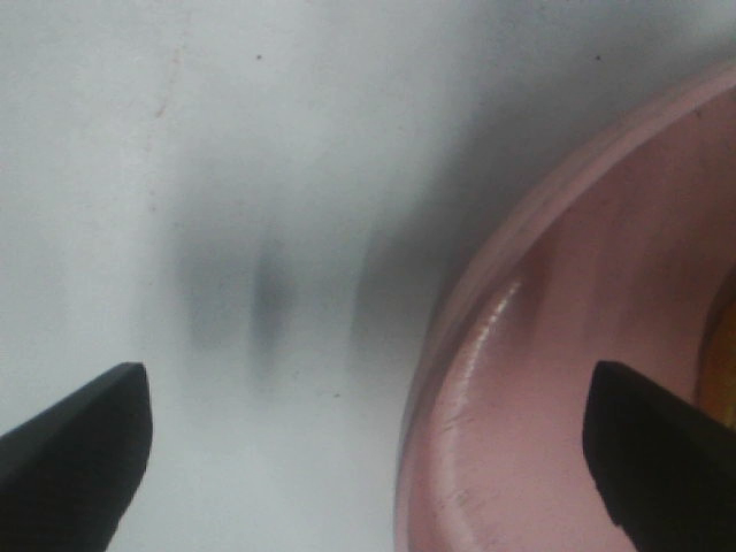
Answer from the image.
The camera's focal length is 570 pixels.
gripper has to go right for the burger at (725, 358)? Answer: Yes.
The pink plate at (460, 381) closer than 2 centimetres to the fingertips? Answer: No.
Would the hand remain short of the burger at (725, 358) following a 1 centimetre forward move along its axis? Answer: Yes.
